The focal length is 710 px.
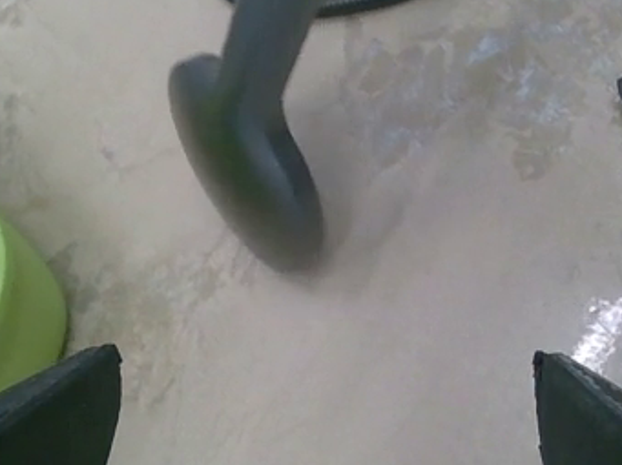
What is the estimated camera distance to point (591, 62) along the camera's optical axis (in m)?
0.37

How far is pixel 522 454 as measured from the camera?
0.31 metres

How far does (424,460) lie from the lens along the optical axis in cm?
32.7

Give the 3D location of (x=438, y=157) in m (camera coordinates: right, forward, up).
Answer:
(0.070, 0.386, 0.041)

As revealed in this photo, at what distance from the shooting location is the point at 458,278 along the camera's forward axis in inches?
13.92

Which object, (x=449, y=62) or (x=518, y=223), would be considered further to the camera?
(x=449, y=62)

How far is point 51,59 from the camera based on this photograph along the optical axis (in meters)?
0.57

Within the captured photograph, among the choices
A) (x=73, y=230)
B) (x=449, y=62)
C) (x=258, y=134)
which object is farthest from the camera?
(x=73, y=230)

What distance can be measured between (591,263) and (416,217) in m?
0.09

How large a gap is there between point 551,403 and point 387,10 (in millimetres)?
353

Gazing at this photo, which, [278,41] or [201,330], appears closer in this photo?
[278,41]

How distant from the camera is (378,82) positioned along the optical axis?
424 millimetres

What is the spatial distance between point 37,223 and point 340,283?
243 mm

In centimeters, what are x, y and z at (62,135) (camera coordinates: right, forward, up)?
(-17.9, 53.2, 7.0)

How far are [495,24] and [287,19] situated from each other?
0.18m

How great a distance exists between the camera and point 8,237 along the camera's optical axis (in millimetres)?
404

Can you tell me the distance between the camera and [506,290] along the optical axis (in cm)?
34.1

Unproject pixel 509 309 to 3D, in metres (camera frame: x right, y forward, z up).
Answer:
(0.096, 0.336, -0.037)

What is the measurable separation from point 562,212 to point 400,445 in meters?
0.14

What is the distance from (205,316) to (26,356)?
4.03 inches

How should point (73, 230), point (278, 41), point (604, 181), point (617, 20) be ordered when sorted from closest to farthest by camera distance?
point (278, 41) → point (604, 181) → point (617, 20) → point (73, 230)

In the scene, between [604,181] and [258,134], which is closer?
[258,134]

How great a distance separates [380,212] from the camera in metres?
0.39
